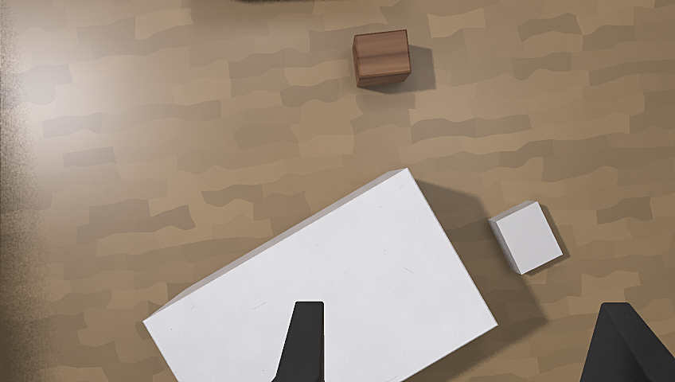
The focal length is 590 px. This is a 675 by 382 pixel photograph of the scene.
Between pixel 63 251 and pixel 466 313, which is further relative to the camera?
pixel 63 251

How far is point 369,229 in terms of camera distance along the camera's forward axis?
308mm

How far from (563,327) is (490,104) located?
0.533 feet

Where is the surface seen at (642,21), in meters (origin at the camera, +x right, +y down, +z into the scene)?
(0.211, -0.118, 0.408)

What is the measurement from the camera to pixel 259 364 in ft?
1.009

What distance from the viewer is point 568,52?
40.7 cm

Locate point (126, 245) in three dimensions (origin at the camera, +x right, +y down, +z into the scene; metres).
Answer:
(-0.144, 0.037, 0.402)

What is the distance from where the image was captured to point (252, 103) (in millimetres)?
403

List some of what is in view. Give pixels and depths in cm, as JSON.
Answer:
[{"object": "block", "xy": [381, 57], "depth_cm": 36.8}, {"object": "box", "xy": [362, 285], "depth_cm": 30.8}]

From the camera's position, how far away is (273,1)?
402 mm

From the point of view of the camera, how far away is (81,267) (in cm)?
40.2

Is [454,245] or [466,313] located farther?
[454,245]

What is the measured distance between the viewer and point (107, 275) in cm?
40.2

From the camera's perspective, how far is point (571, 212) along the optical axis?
0.408m

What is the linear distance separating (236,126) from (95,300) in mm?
153

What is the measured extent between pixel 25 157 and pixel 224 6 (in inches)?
6.67

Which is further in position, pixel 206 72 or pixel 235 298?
pixel 206 72

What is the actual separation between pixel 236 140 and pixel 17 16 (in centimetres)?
17.0
